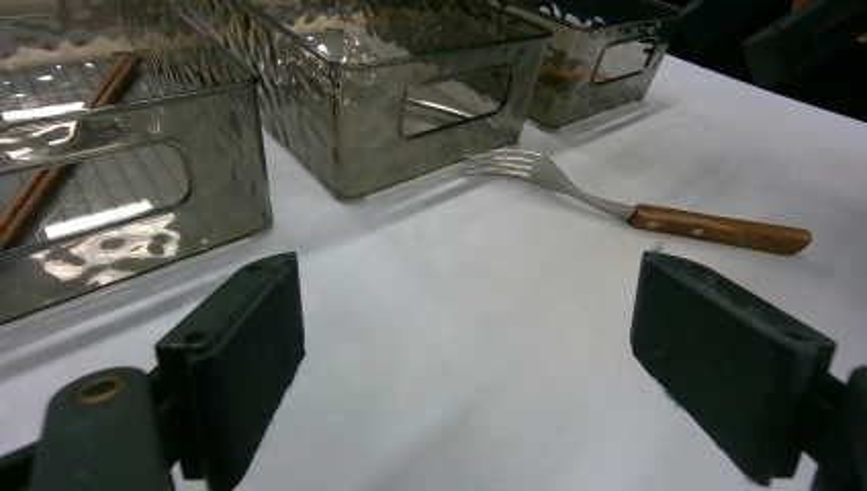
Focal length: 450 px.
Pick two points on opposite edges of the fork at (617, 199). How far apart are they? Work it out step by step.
Real size: about 20.0 cm
Edges: (469, 156), (797, 251)
Size in pixels = sqrt((797 - 469)^2 + (251 - 156)^2) = 341 px
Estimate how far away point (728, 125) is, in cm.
40.0
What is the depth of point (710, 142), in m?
0.370
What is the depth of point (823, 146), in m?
0.392
